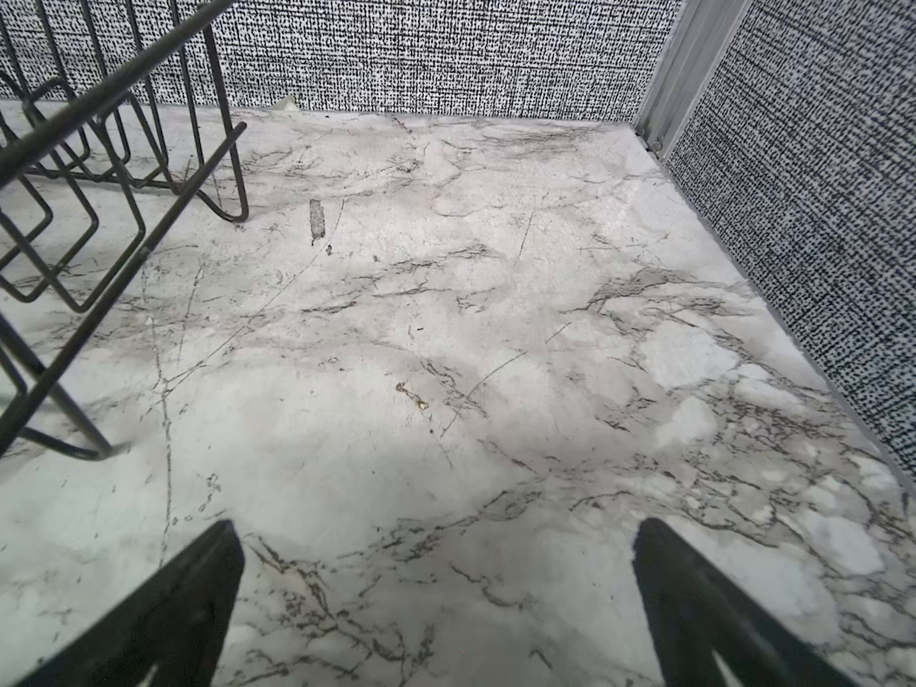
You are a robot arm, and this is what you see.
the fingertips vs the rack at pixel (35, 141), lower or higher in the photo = lower
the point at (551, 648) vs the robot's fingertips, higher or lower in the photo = lower
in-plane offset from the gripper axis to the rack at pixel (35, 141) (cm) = 9.9 left, 8.0 up
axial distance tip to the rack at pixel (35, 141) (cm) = 4.7
